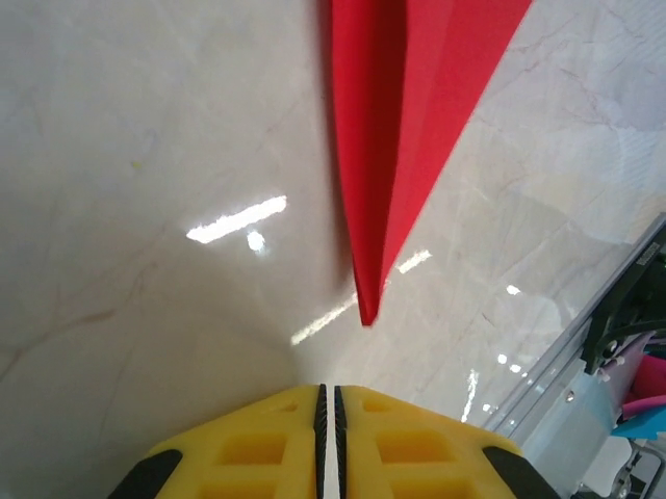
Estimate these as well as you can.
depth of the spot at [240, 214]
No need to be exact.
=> 7 cm
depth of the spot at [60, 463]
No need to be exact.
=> 6 cm
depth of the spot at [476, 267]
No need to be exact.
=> 14 cm
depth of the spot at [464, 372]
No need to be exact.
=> 16 cm
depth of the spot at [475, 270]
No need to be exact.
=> 14 cm
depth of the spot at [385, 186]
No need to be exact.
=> 8 cm
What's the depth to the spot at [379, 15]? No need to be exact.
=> 7 cm
